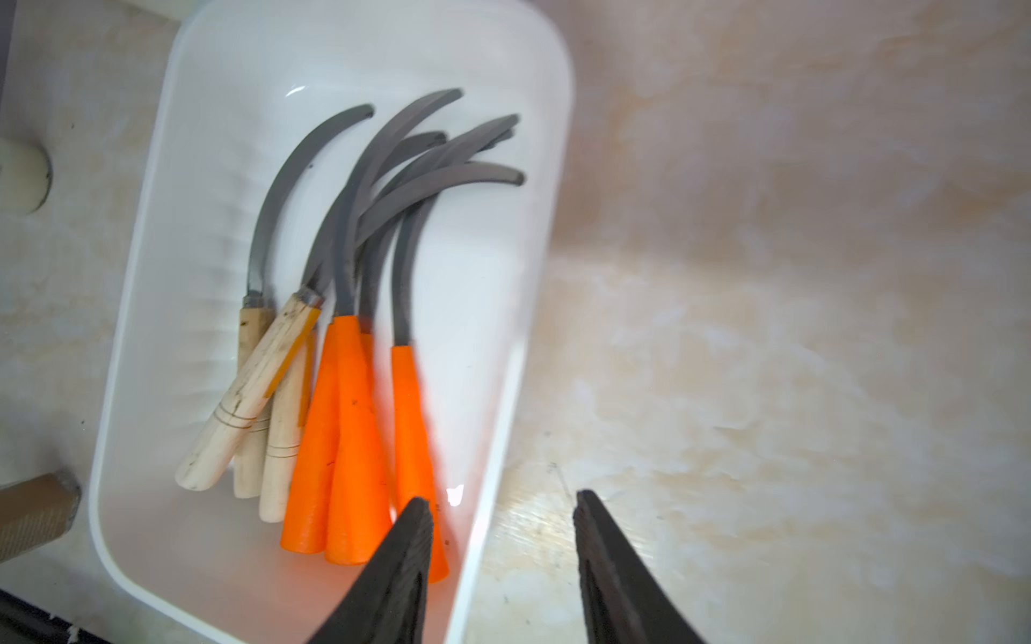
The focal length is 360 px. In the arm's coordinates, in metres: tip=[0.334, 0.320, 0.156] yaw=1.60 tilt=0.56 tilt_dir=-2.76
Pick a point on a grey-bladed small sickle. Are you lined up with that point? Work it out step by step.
Grey-bladed small sickle: at (309, 146)
Going straight down, the gripper lands at: (552, 406)
Error right in the image ~ -0.179 m
Error up in the image ~ 0.175 m
Image right, in the arm's axes = (cos(yaw), sin(yaw)) = (cos(1.60), sin(1.60)) = (-0.029, 1.000)
Image up, in the arm's axes = (-sin(yaw), cos(yaw)) = (-1.000, -0.029)
Move = error right * image right + error up * image up = -0.179 * (-0.029, 1.000) + 0.175 * (-1.000, -0.029) = (-0.170, -0.184) m
New position = tip + move = (0.334, 0.320) + (-0.170, -0.184) = (0.164, 0.136) m
Distance to move = sqrt((-0.170)**2 + (-0.184)**2) = 0.251 m
Lined up (within 0.02 m)? 0.251 >= 0.02, so no
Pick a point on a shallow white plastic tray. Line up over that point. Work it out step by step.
Shallow white plastic tray: at (274, 63)
Going straight down, the gripper lands at: (552, 406)
Error right in the image ~ -0.183 m
Error up in the image ~ 0.215 m
Image right, in the arm's axes = (cos(yaw), sin(yaw)) = (cos(1.60), sin(1.60)) = (-0.029, 1.000)
Image up, in the arm's axes = (-sin(yaw), cos(yaw)) = (-1.000, -0.029)
Move = error right * image right + error up * image up = -0.183 * (-0.029, 1.000) + 0.215 * (-1.000, -0.029) = (-0.210, -0.189) m
New position = tip + move = (0.334, 0.320) + (-0.210, -0.189) = (0.124, 0.131) m
Distance to move = sqrt((-0.210)**2 + (-0.189)**2) = 0.283 m
Already lined up (within 0.02 m)? 0.283 >= 0.02, so no
